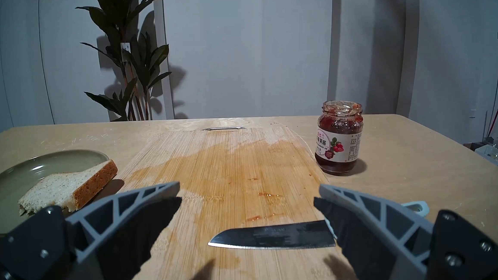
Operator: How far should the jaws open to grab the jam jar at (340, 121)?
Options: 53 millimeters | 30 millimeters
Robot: 53 millimeters
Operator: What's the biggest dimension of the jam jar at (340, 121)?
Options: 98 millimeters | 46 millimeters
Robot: 98 millimeters
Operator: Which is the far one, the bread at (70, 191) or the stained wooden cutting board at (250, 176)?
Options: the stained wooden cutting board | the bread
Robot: the stained wooden cutting board
